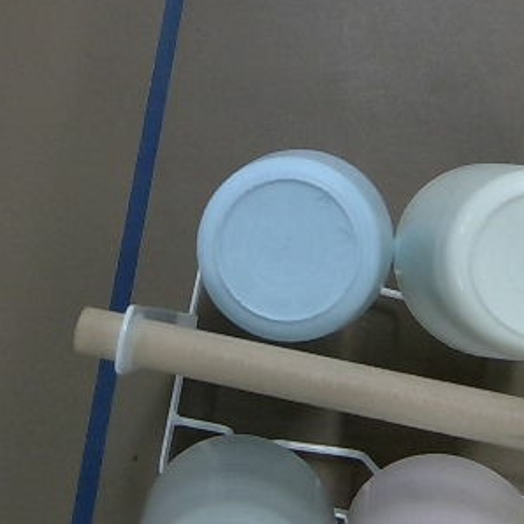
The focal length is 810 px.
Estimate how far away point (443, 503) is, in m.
0.26
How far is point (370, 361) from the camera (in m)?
0.39
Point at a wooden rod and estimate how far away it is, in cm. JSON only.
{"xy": [199, 356], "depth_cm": 23.2}
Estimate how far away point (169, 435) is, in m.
0.39
